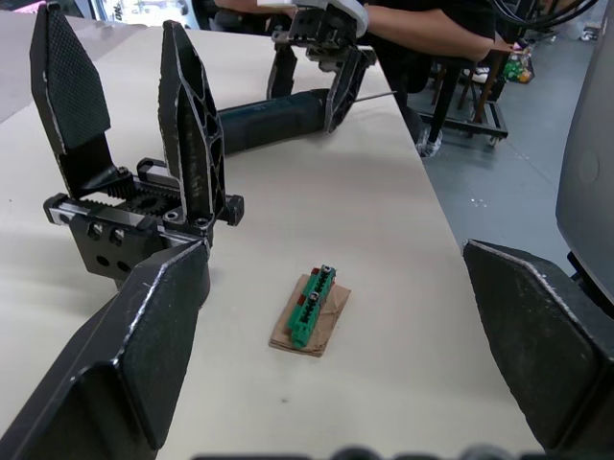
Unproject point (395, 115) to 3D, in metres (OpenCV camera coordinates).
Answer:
(0.102, -0.131, 0.437)

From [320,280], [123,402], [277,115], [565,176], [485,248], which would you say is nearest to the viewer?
[123,402]

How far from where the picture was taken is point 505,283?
0.265 ft

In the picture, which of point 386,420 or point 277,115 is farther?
point 277,115

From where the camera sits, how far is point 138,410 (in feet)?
0.203

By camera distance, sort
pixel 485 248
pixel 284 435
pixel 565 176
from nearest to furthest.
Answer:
pixel 485 248, pixel 284 435, pixel 565 176

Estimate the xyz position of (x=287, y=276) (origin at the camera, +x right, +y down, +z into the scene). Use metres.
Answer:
(-0.012, 0.029, 0.229)

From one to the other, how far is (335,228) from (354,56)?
17.6cm

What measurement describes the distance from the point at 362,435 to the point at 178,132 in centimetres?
14.2

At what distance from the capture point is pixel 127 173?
18.5 cm

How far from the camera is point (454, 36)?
2.283ft

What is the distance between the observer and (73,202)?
169 millimetres

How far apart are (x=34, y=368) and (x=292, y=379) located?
11.7 cm

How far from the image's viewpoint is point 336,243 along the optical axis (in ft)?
0.837

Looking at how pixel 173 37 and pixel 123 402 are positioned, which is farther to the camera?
pixel 173 37

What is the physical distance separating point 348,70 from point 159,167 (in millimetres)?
221

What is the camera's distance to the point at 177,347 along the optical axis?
7.7cm

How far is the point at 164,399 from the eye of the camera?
0.231 feet

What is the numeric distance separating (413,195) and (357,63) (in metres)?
0.137

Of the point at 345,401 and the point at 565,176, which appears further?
the point at 565,176

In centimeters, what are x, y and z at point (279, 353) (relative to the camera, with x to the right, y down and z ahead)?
(-1.4, 6.2, 18.7)

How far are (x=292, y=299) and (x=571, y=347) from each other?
16.1 centimetres

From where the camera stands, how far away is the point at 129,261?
6.26 inches
